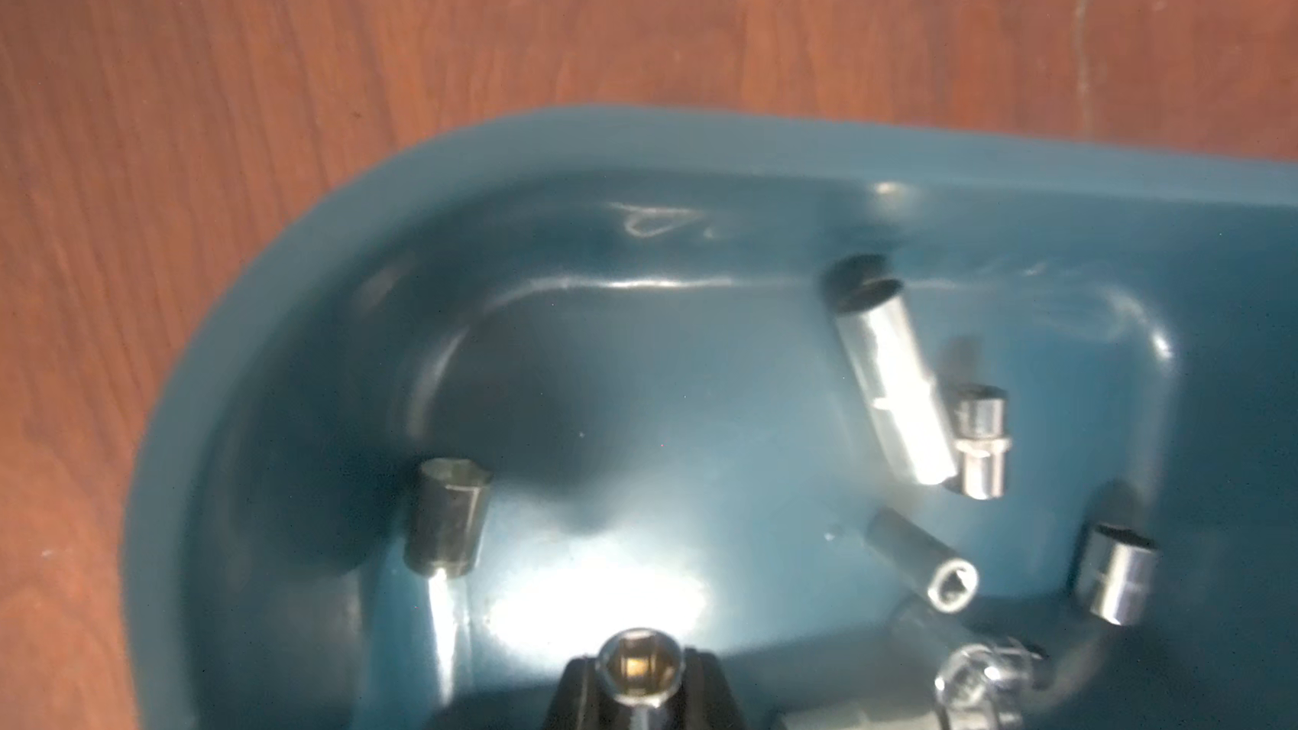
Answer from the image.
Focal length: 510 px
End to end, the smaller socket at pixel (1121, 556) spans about 0.03 m.
